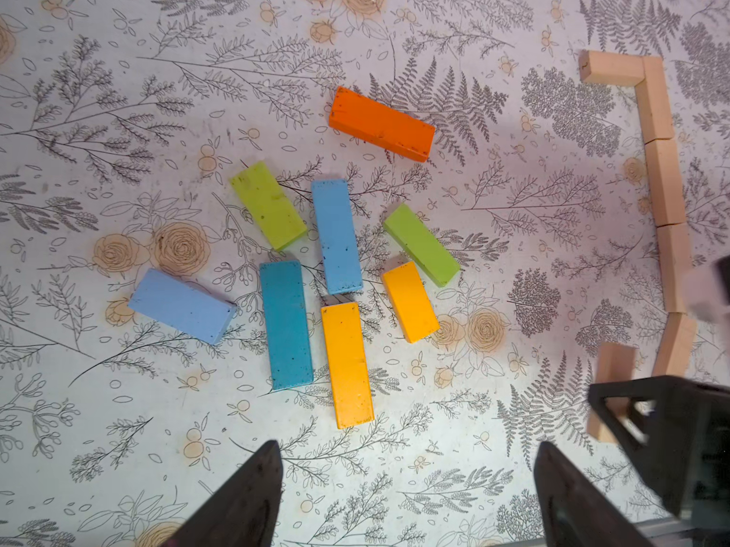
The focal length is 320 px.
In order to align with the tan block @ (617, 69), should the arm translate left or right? right
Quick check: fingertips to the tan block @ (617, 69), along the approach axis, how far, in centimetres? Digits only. 33.7
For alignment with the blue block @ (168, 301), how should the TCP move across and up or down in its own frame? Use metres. left 0.169 and down 0.028
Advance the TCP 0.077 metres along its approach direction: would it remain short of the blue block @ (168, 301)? Yes.
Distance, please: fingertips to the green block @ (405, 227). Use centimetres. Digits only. 19.7
